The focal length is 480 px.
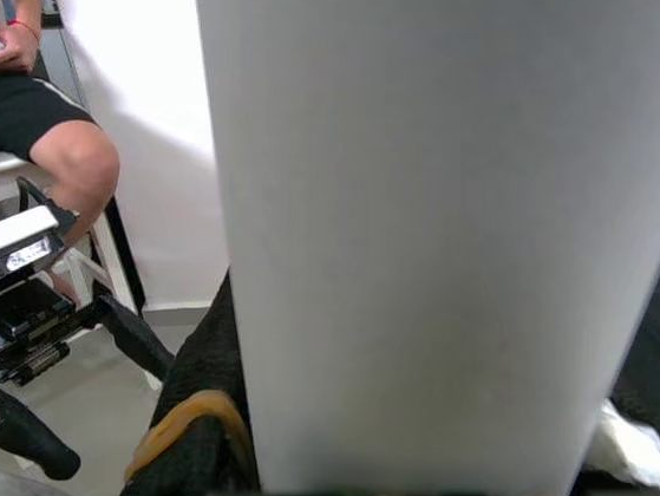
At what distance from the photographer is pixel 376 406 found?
58 millimetres

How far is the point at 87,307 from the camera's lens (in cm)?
31.8

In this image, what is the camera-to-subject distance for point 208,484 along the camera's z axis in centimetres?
6.3

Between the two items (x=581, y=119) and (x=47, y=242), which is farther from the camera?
(x=47, y=242)

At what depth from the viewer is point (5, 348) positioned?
27.7 cm

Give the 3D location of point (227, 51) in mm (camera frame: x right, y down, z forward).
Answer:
(-10, -19, 45)

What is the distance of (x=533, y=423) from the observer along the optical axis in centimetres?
5.9

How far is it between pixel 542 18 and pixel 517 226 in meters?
0.018

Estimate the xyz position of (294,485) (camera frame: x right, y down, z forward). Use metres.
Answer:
(-0.005, 0.034, 0.068)

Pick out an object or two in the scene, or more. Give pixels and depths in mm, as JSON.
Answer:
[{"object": "seated person", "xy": [21, 109], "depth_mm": 898}]

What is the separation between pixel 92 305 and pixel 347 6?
0.331 m

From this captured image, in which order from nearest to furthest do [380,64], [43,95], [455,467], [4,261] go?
[380,64], [455,467], [4,261], [43,95]

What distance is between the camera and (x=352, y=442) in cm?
6.2

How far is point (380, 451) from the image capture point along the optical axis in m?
0.062

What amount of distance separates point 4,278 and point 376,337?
290 mm

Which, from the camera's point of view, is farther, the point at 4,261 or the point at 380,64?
the point at 4,261

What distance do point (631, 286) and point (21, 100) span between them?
1105 mm

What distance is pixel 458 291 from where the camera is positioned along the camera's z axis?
0.050 m
